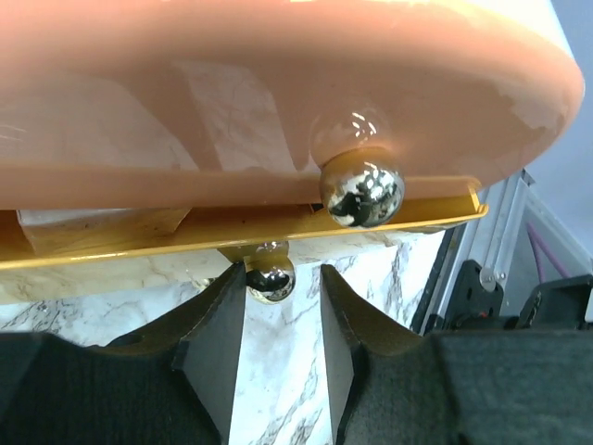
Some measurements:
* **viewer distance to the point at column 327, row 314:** 11 cm
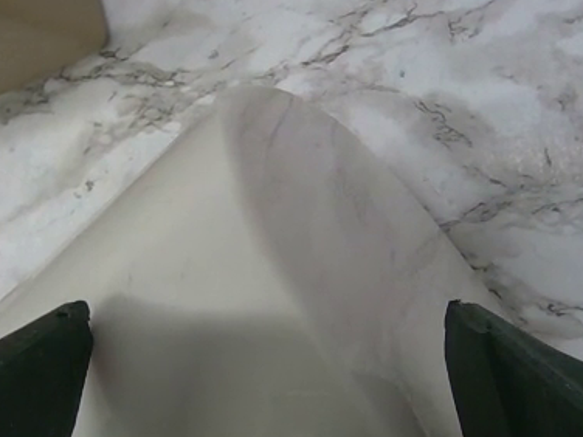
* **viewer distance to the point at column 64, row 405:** 13 cm
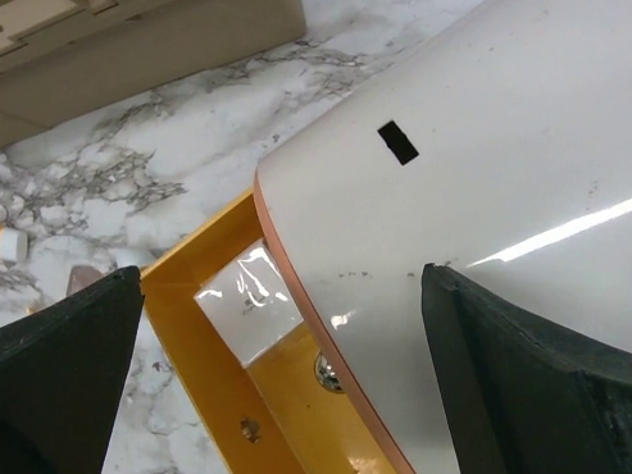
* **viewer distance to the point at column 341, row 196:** 18 cm
